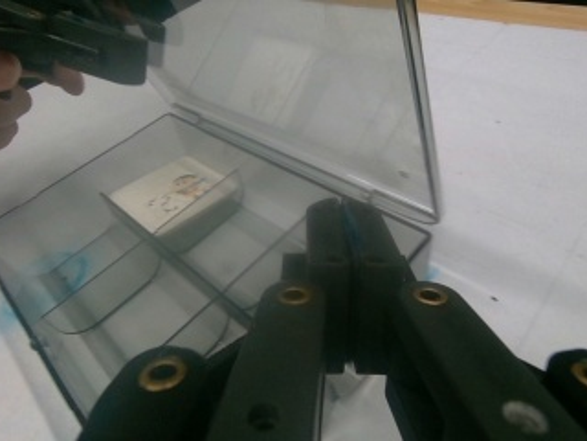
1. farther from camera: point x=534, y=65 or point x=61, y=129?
point x=61, y=129
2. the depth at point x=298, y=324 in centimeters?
6.6 centimetres
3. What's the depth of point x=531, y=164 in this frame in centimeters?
22.1 centimetres
